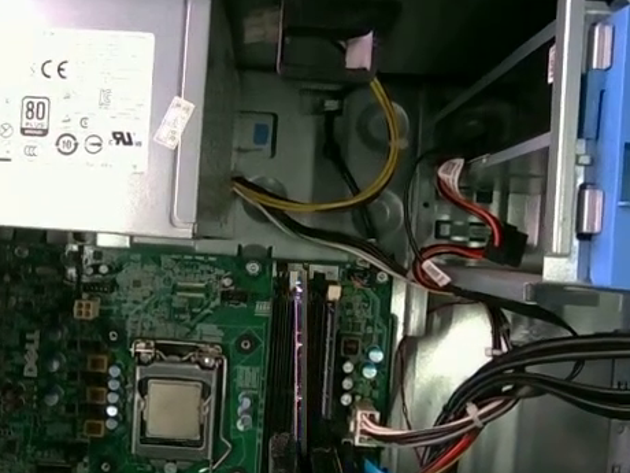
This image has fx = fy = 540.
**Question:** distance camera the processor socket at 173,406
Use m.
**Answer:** 0.293 meters

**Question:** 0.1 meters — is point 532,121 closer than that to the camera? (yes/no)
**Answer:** No

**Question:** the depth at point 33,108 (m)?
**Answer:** 0.159 meters

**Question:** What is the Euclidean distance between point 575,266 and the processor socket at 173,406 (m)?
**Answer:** 0.218 meters

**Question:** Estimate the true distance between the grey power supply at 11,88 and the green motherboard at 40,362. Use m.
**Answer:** 0.189 meters

